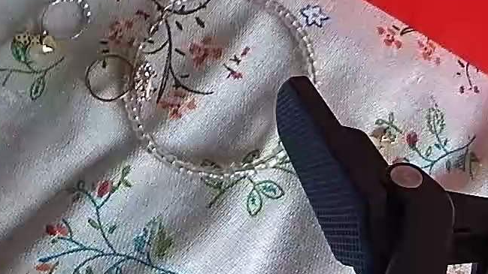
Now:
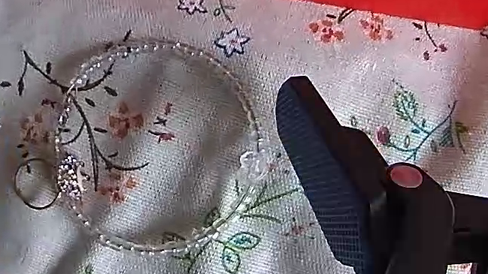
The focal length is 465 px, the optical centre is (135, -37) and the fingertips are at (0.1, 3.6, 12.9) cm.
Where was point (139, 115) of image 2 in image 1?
[219, 49]
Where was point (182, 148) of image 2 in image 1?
[245, 89]
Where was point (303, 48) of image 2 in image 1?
[368, 42]
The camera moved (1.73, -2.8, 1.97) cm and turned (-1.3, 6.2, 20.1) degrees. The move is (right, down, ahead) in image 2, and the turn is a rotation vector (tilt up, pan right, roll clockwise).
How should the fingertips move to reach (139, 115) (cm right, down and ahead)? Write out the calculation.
Same point in image 1: (219, 49)
Lens distortion: small
With the camera's turn undone = (219, 49) rotated by (1.3, -6.2, -20.1) degrees = (191, 12)
Parallax in y = 12 - 115 = -103 px
Pixels from centre = 12 - (-37) = 49 px
Depth = (focal length * move down - pixels from centre * move ahead) / parallax = (465 * (-2.8) - 49 * 1.97) / (-103) = (-1302 - 96.53) / (-103) = -1398.53 / (-103) = 13.6 cm
Right of the camera ~ 0.1 cm
Down from the camera ~ 4.6 cm
Offset = (right, down, depth) - fingertips = (0.1, 4.6, 13.6) - (0.1, 3.6, 12.9) = (0.0, 1.0, 0.7) cm
Between the fingers? maybe
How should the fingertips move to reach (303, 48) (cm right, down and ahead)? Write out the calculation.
Same point in image 1: (368, 42)
Lens distortion: significant, but it mostly cancels in the depth
With the camera's turn undone = (368, 42) rotated by (1.3, -6.2, -20.1) degrees = (319, -44)
Parallax in y = -44 - 48 = -92 px
Pixels from centre = -44 - (-37) = -7 px
Depth = (focal length * move down - pixels from centre * move ahead) / parallax = (465 * (-2.8) - (-7) * 1.97) / (-92) = (-1302 - (-13.79)) / (-92) = -1288.21 / (-92) = 14.0 cm
Right of the camera ~ 5.4 cm
Down from the camera ~ 2.7 cm
Offset = (right, down, depth) - fingertips = (5.4, 2.7, 14.0) - (0.1, 3.6, 12.9) = (5.3, -0.9, 1.1) cm
Between the fingers? no
